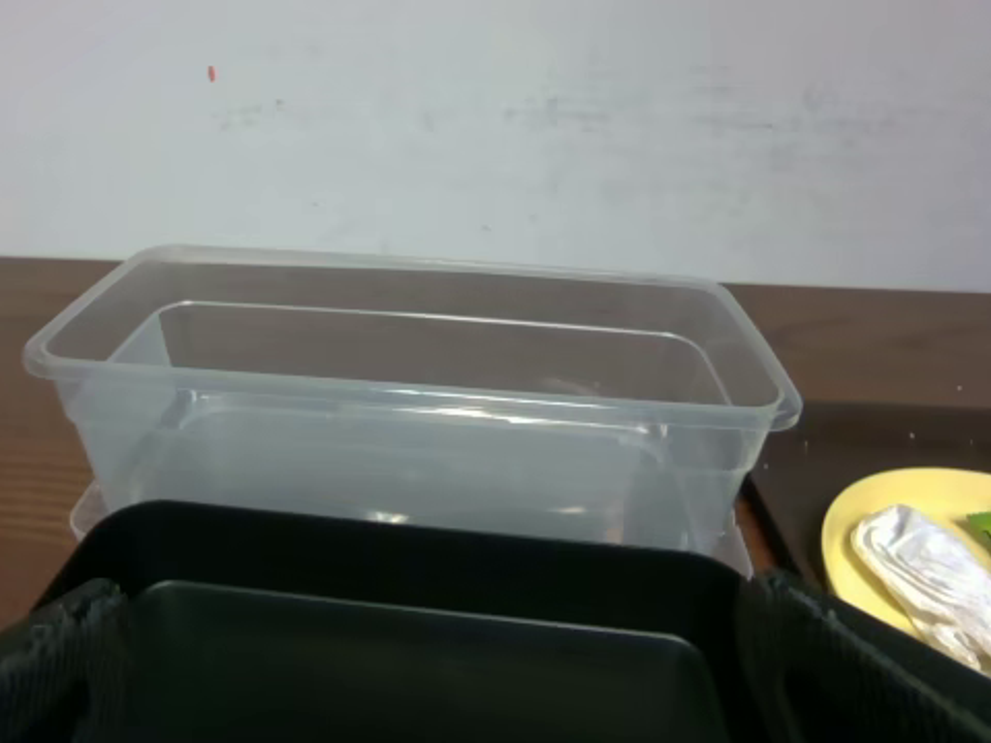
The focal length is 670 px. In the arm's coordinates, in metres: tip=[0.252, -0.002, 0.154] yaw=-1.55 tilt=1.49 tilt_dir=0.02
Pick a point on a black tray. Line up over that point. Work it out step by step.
Black tray: pixel (407, 640)
Going straight down, the gripper lands: below the image
Offset right in the image ≈ -0.002 m
Offset up in the image ≈ 0.115 m
Image right, in the arm's axes = (cos(yaw), sin(yaw)) = (cos(-1.55), sin(-1.55)) = (0.021, -1.000)
Image up, in the arm's axes = (-sin(yaw), cos(yaw)) = (1.000, 0.021)
Move = offset right * image right + offset up * image up = -0.002 * (0.021, -1.000) + 0.115 * (1.000, 0.021) = (0.115, 0.004) m
Goal = tip + move = (0.252, -0.002) + (0.115, 0.004) = (0.367, 0.002) m
Distance to move = sqrt(0.115^2 + 0.004^2) = 0.115 m
Lined up already (within 0.02 m)? 0.115 >= 0.02, so no
